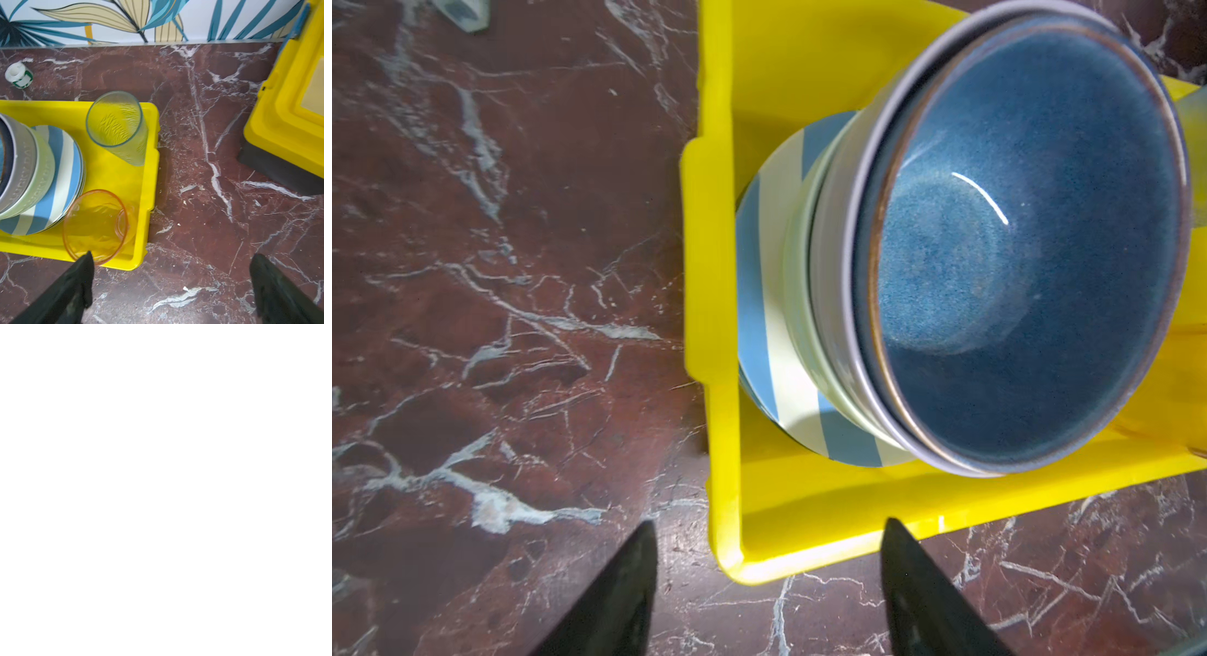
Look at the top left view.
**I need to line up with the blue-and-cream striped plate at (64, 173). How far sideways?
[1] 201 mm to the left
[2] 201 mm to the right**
1

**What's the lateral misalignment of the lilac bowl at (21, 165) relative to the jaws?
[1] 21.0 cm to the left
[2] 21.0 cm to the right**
1

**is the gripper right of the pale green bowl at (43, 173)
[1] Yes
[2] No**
1

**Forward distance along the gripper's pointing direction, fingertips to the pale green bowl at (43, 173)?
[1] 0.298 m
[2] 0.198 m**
2

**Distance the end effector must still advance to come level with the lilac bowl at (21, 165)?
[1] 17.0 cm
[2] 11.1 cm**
1

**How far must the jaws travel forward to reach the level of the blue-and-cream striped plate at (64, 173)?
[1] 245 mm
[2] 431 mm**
1

